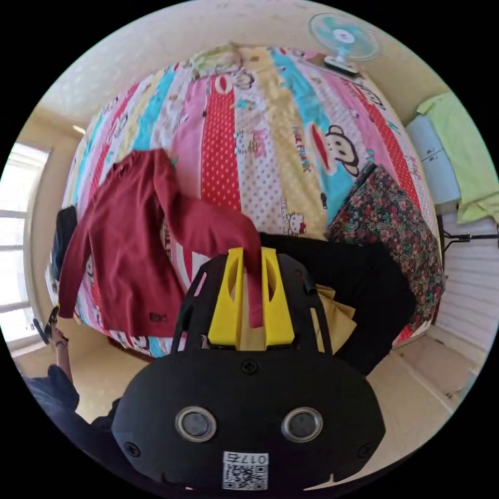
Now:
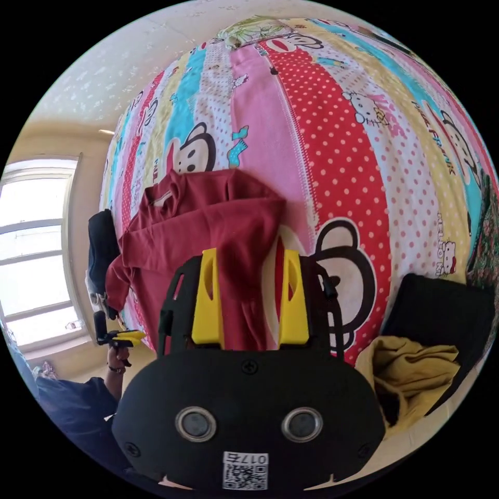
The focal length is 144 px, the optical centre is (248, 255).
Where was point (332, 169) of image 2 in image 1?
[213, 182]
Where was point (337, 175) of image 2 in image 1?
[215, 185]
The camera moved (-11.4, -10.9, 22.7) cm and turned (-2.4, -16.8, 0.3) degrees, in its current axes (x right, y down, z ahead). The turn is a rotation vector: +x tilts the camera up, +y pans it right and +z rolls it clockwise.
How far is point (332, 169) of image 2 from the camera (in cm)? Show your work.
In image 1: (213, 182)
Lens distortion: too large to triangulate
Depth by eye ≈ 16.7 cm
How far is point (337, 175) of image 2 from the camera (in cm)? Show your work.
In image 1: (215, 185)
Lens distortion: too large to triangulate
Depth by eye ≈ 16.6 cm
